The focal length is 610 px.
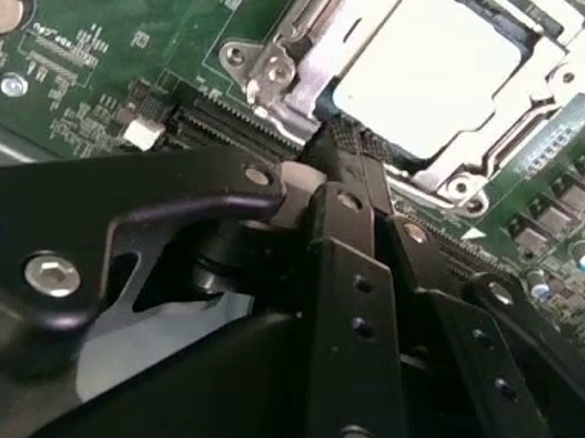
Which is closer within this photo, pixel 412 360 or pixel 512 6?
pixel 412 360

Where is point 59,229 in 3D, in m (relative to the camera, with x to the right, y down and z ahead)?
(-0.029, 0.001, 0.077)

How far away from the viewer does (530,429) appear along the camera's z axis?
0.08 meters

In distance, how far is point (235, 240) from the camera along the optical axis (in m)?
0.11

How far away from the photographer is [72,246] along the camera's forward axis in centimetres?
7.5

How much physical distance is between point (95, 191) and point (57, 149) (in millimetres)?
125

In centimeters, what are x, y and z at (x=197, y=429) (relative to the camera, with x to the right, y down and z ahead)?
(-1.0, 2.2, 6.6)

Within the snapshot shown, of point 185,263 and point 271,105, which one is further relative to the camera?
point 271,105

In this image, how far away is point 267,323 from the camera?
8.5 cm

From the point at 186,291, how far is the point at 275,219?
20mm

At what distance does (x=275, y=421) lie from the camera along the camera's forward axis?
71 mm

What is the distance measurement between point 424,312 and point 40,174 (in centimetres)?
6.2

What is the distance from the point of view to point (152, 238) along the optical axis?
93 millimetres

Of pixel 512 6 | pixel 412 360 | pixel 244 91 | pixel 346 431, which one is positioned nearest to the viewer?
pixel 346 431

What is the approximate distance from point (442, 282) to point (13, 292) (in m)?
0.07

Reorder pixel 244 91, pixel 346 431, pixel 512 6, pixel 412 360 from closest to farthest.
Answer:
pixel 346 431, pixel 412 360, pixel 512 6, pixel 244 91

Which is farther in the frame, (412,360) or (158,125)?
(158,125)

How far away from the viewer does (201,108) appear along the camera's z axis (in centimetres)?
18.4

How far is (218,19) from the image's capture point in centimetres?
17.1

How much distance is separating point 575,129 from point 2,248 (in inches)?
6.75

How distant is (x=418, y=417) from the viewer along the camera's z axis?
0.269ft

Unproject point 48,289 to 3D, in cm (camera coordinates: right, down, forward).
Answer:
(-2.7, 0.8, 6.8)

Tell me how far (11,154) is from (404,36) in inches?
4.98
